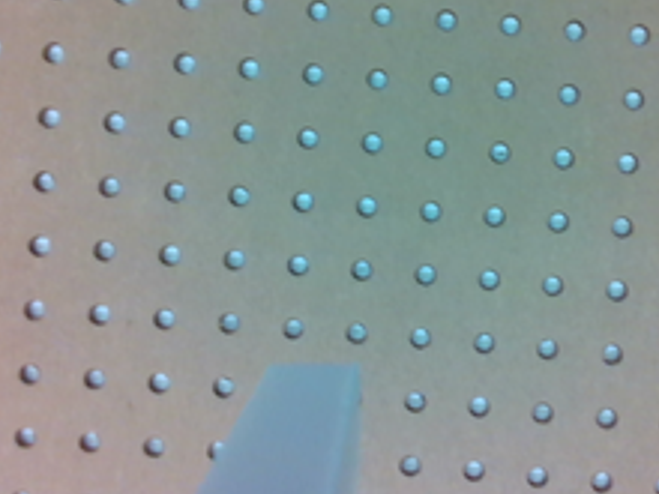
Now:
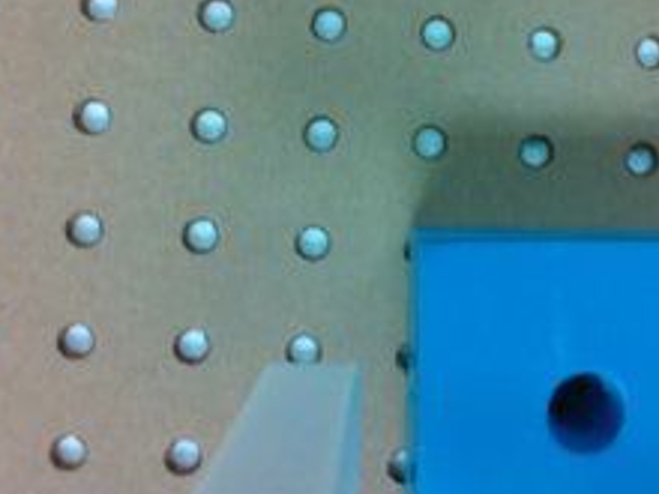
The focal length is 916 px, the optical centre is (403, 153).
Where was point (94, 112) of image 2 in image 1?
out of view
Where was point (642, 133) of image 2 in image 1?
out of view
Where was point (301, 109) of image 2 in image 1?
out of view
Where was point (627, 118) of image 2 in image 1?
out of view
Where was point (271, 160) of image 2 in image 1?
out of view
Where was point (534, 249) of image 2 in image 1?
out of view
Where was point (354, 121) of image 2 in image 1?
out of view
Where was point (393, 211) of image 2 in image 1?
out of view
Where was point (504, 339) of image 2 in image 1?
out of view
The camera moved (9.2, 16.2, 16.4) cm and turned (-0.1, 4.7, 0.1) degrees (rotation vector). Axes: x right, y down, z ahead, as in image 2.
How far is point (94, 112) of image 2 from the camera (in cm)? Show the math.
In image 1: out of view, so can't triangulate
Depth by eye ≈ 20.7 cm
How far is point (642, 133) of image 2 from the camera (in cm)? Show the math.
In image 1: out of view, so can't triangulate
Depth by eye ≈ 21.7 cm
